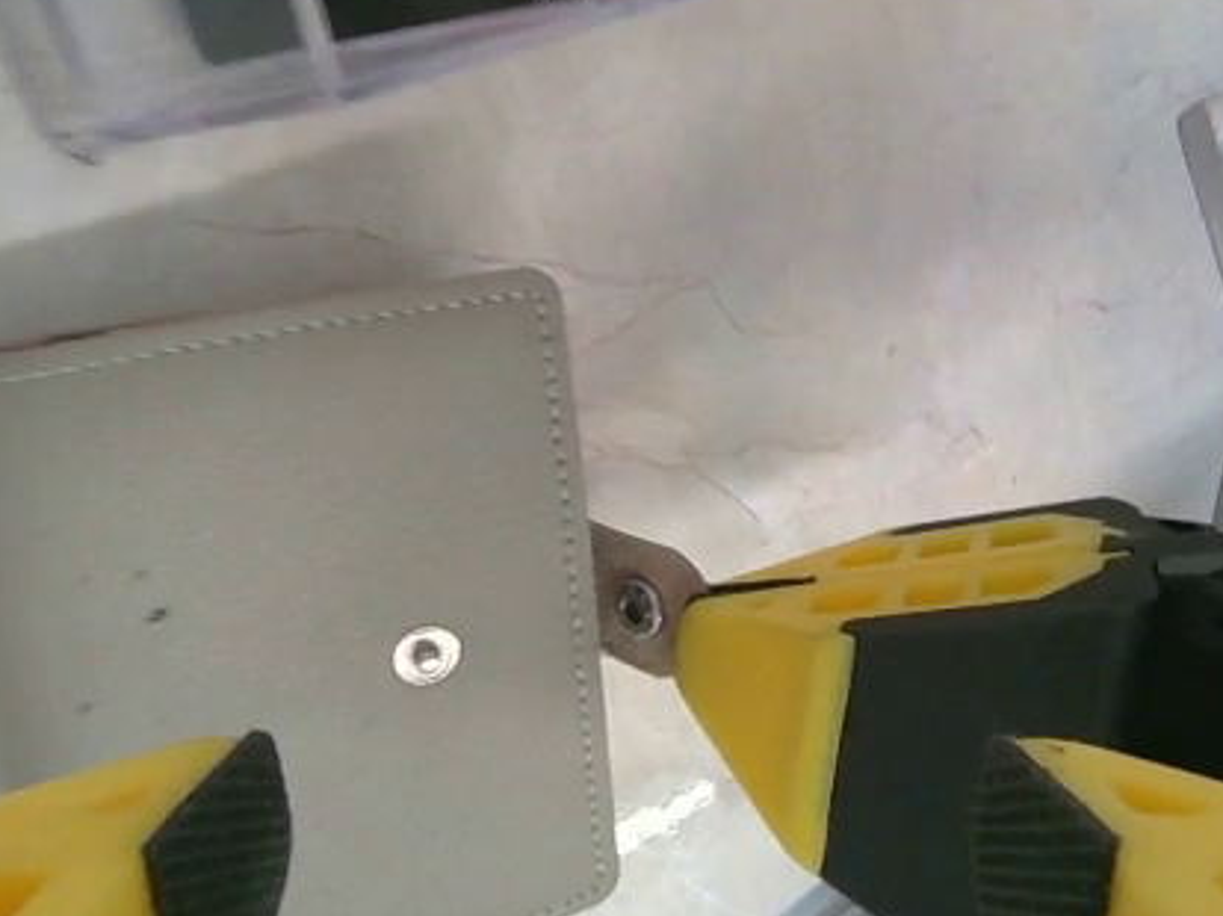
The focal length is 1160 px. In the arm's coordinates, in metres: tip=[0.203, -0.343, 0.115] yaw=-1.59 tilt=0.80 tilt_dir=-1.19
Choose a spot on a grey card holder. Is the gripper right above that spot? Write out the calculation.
Grey card holder: at (220, 518)
Going straight down, the gripper lands at: (207, 564)
Error right in the image ≈ 0.002 m
Error up in the image ≈ 0.006 m
Image right, in the arm's axes = (cos(yaw), sin(yaw)) = (cos(-1.59), sin(-1.59)) = (-0.019, -1.000)
Image up, in the arm's axes = (-sin(yaw), cos(yaw)) = (1.000, -0.019)
Move = error right * image right + error up * image up = 0.002 * (-0.019, -1.000) + 0.006 * (1.000, -0.019) = (0.006, -0.002) m
New position = tip + move = (0.203, -0.343) + (0.006, -0.002) = (0.209, -0.345) m
Length of the move = sqrt(0.006^2 + (-0.002)^2) = 0.006 m
Lined up (within 0.02 m)? 0.006 < 0.02, so yes
